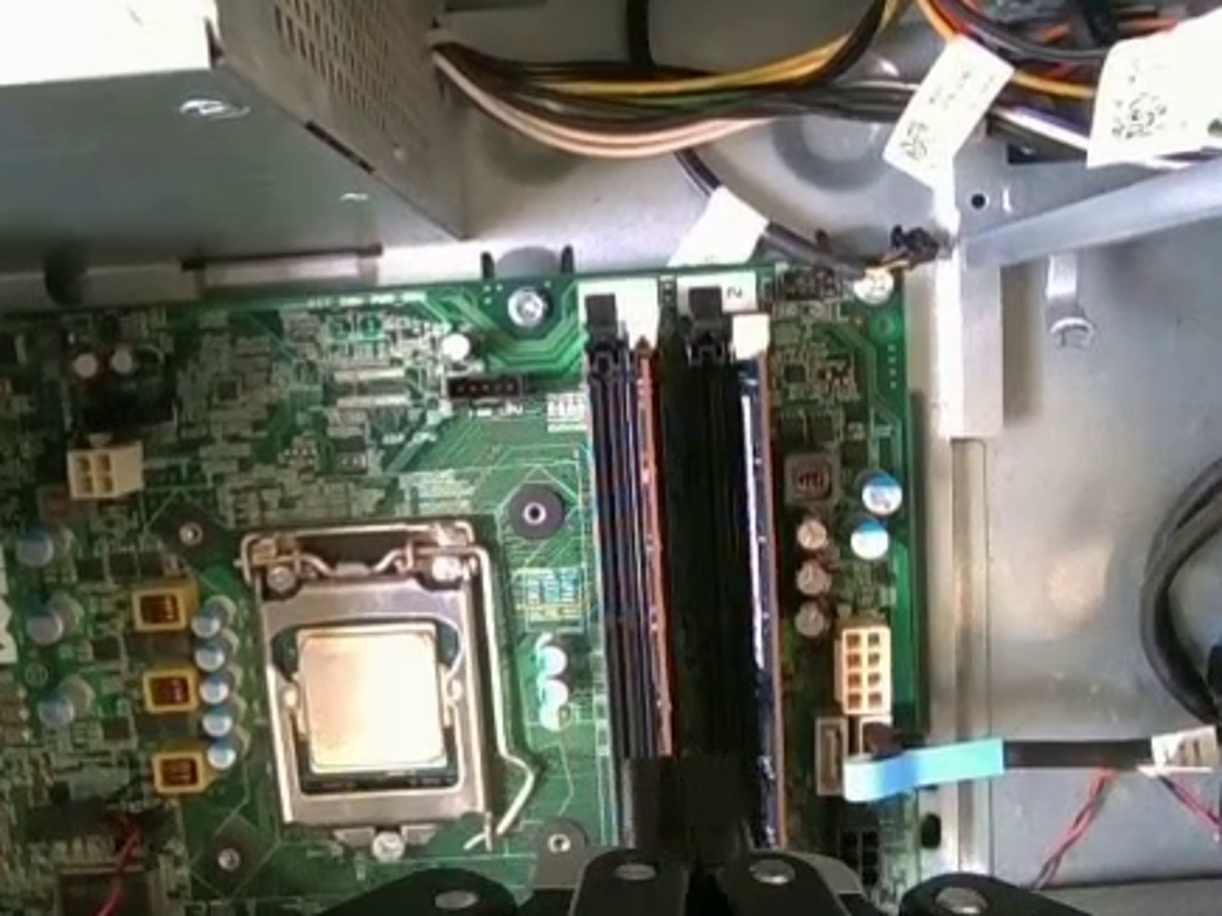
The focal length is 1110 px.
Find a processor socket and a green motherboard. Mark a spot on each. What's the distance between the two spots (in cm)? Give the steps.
Processor socket: at (377, 613), depth ≈ 23.7 cm
Green motherboard: at (46, 538), depth ≈ 23.5 cm
Difference in the image plane ≈ 7.2 cm
Depth difference = 23.7 − 23.5 = 0.2 cm
Distance = √(difference in the image plane² + depth difference²) = √(7.2² + 0.2²) = 7.2 cm
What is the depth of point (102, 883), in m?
0.250
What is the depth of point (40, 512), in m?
0.236
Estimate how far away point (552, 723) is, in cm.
24.6
